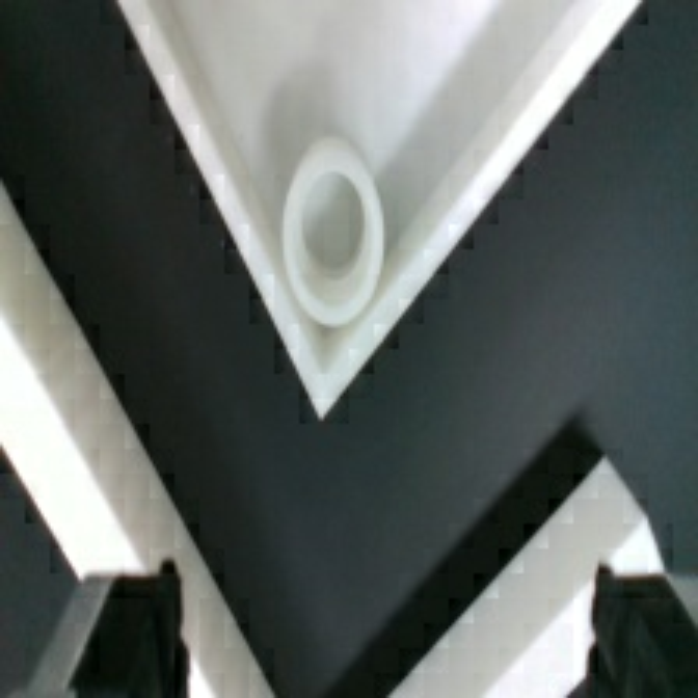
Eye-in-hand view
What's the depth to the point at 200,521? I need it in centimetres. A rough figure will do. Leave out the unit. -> 20
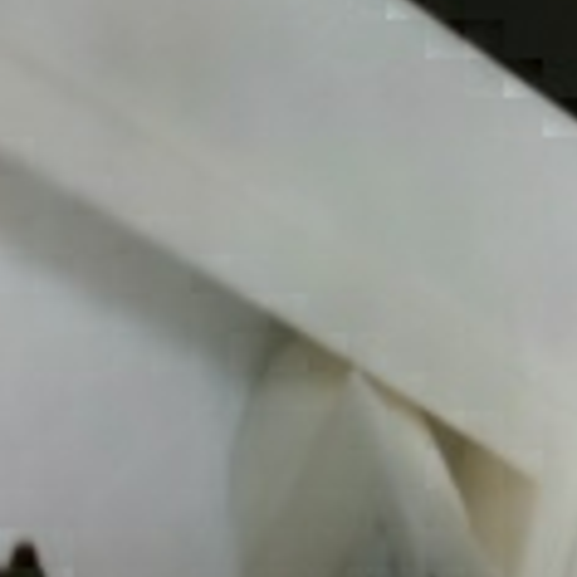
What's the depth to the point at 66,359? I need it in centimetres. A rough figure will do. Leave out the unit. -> 12
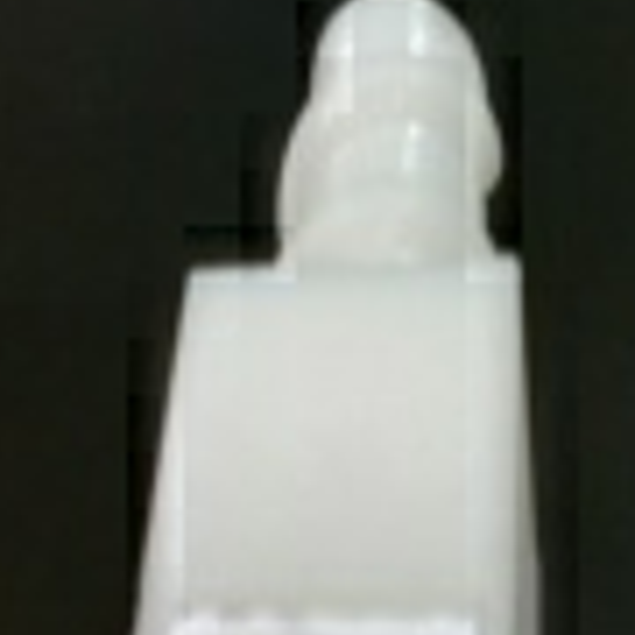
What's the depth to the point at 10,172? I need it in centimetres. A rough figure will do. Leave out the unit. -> 16
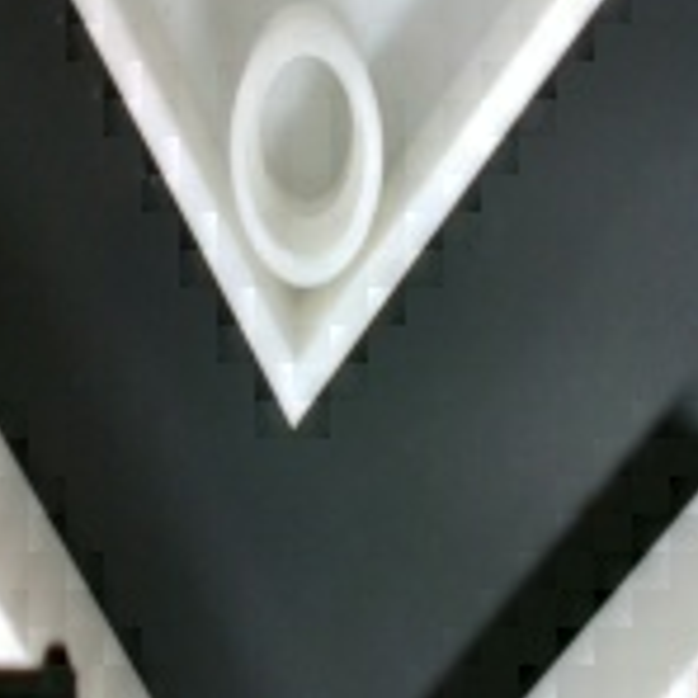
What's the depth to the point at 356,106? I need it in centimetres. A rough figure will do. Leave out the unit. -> 16
